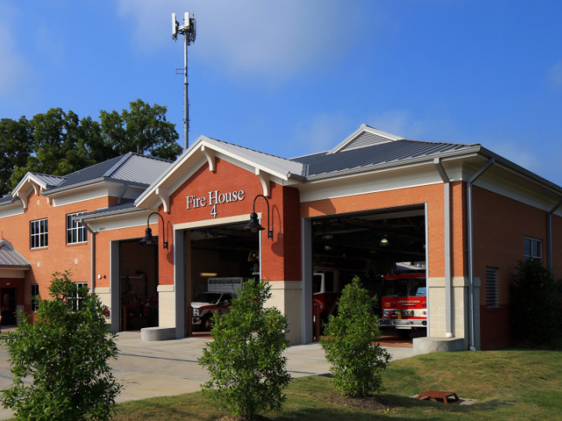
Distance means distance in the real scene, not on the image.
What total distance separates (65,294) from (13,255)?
29.4m

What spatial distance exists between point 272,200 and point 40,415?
1411 cm

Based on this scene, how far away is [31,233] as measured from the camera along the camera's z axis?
1322 inches

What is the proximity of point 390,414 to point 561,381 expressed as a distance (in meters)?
6.27

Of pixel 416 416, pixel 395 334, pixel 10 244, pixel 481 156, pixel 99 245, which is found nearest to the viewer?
pixel 416 416

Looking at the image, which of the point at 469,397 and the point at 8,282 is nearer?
the point at 469,397

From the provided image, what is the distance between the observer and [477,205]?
1815 cm

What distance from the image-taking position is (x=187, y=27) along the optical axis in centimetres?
4441

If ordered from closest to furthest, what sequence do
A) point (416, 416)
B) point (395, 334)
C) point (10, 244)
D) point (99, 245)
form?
point (416, 416) < point (395, 334) < point (99, 245) < point (10, 244)

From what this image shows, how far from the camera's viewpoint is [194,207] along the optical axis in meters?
22.7

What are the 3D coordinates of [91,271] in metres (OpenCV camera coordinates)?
(-8.60, 2.78, 28.58)

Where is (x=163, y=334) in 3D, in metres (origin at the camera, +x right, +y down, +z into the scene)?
(-4.19, 4.45, 22.67)

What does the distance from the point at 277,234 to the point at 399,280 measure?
4.39 metres

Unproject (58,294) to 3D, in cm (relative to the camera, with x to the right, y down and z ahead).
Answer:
(-267, 101, 751)

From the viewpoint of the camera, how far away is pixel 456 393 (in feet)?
40.9

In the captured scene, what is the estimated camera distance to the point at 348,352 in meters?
10.4

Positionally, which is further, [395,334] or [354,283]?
[395,334]

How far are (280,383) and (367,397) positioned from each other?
2.47 m

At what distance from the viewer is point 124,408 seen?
920 cm

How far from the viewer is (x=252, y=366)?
8584 millimetres

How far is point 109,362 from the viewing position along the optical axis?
1565cm

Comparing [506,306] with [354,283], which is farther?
[506,306]

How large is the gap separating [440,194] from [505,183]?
10.6ft
